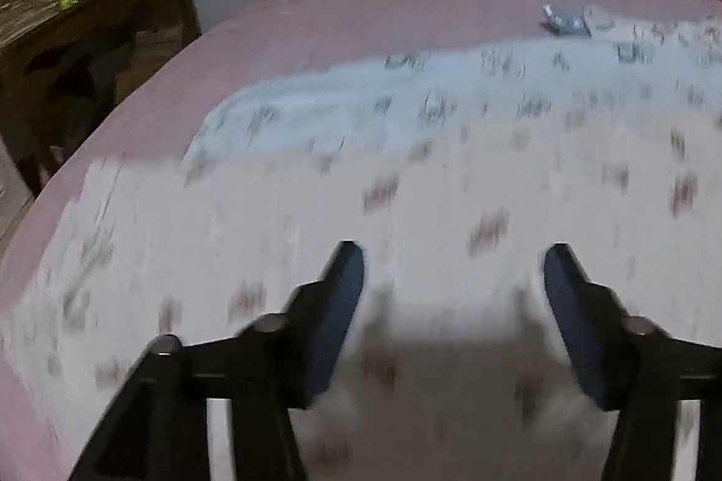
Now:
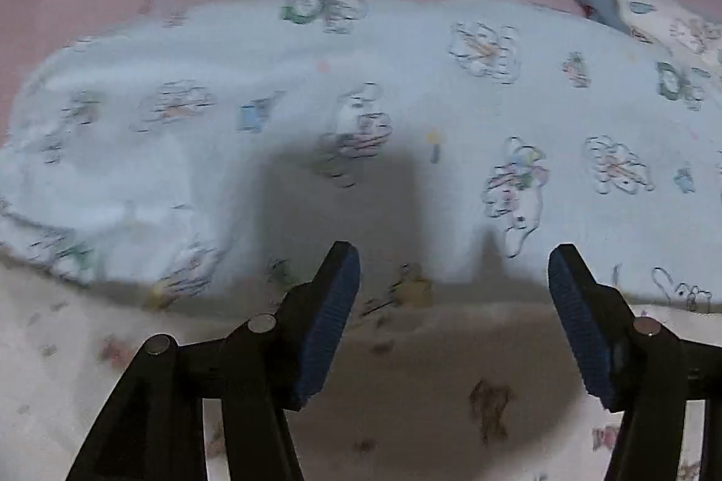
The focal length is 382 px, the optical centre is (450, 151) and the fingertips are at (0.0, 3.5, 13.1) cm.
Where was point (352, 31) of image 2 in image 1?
[423, 67]
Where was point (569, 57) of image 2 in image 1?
[555, 55]
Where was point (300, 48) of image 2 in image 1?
[393, 79]
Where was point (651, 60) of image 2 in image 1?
[610, 46]
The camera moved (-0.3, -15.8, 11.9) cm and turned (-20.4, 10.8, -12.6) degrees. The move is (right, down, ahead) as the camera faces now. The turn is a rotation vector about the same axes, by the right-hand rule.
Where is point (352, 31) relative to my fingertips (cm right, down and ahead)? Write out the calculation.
In image 1: (423, 67)
Lens distortion: small
Without the rotation = (423, 67) rotated by (20.4, -10.8, 12.6) degrees = (378, -114)
Disparity in y = -114 - 31 = -145 px
Pixels from centre = -114 - 151 = -265 px
Depth = (focal length × move down - pixels from centre × move ahead) / disparity = (382 × (-15.8) - (-265) × 11.9) / (-145) = (-6035.6 - (-3153.5)) / (-145) = -2882.1 / (-145) = 19.9 cm
Right of the camera ≈ -5.4 cm
Down from the camera ≈ -6.7 cm
Offset = (right, down, depth) - fingertips = (-5.4, -6.7, 19.9) - (0.0, 3.5, 13.1) = (-5.4, -10.2, 6.8) cm
If I closed now, would that point be between the fingertips? no
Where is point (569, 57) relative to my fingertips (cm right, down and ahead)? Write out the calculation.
In image 1: (555, 55)
Lens distortion: small
Without the rotation = (555, 55) rotated by (20.4, -10.8, 12.6) degrees = (527, -80)
Disparity in y = -80 - 57 = -137 px
Pixels from centre = -80 - 151 = -231 px
Depth = (focal length × move down - pixels from centre × move ahead) / disparity = (382 × (-15.8) - (-231) × 11.9) / (-137) = (-6035.6 - (-2748.9)) / (-137) = -3286.7 / (-137) = 24.0 cm
Right of the camera ≈ 7.9 cm
Down from the camera ≈ -6.2 cm
Offset = (right, down, depth) - fingertips = (7.9, -6.2, 24.0) - (0.0, 3.5, 13.1) = (7.9, -9.7, 10.9) cm
If I closed now, would that point be between the fingertips? no
